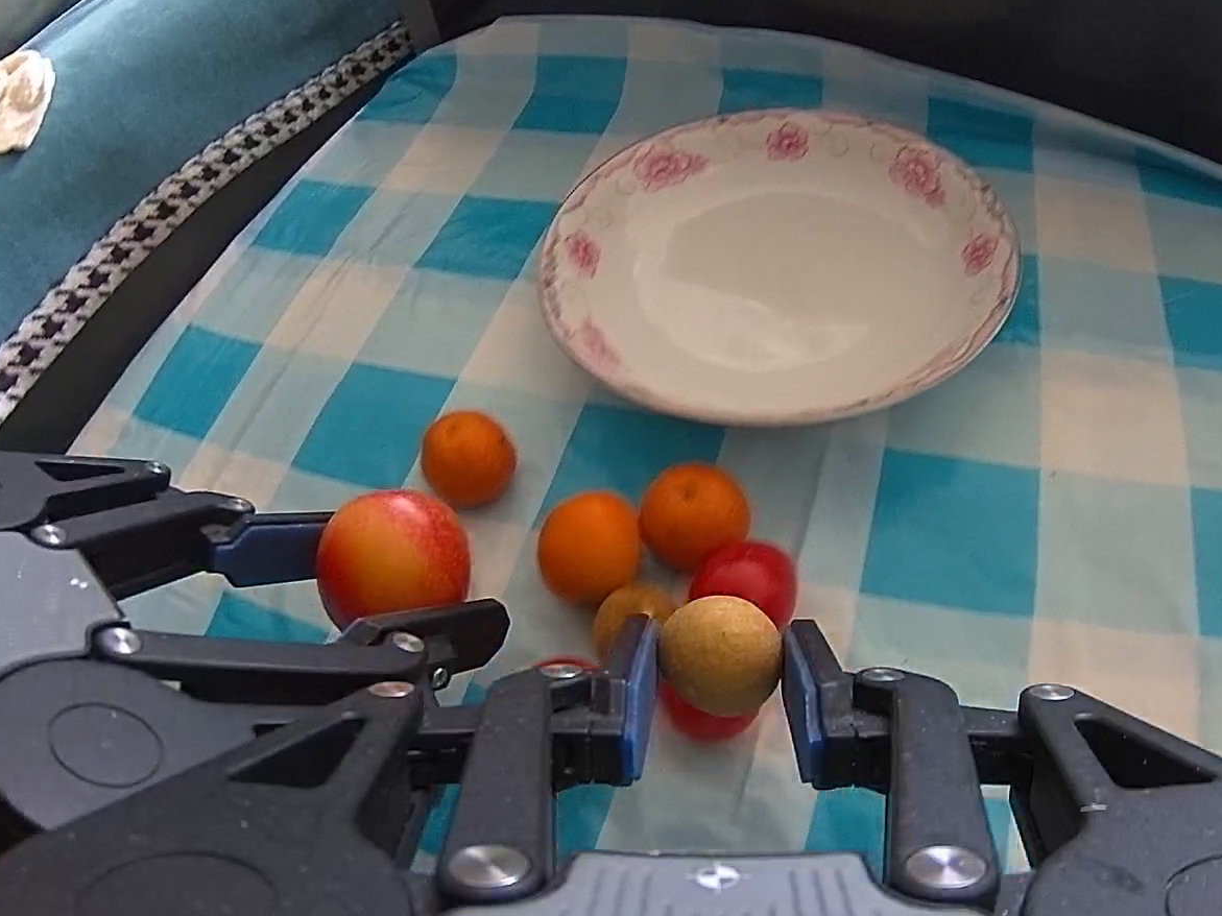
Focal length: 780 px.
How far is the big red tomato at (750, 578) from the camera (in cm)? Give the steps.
True span ≈ 2.8 cm
Edges: (703, 563), (796, 594)
Apparent span = sqrt((796 - 703)^2 + (594 - 563)^2) = 98 px
Distance = focal length * true span / apparent span = 780 * 2.8 / 98 = 22.3 cm
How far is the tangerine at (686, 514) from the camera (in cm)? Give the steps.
True span ≈ 3.4 cm
Edges: (644, 540), (737, 484)
Apparent span = sqrt((737 - 644)^2 + (540 - 484)^2) = 109 px
Distance = focal length * true span / apparent span = 780 * 3.4 / 109 = 24.3 cm
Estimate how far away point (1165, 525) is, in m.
0.234
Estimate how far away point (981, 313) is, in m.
0.264
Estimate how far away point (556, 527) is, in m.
0.234
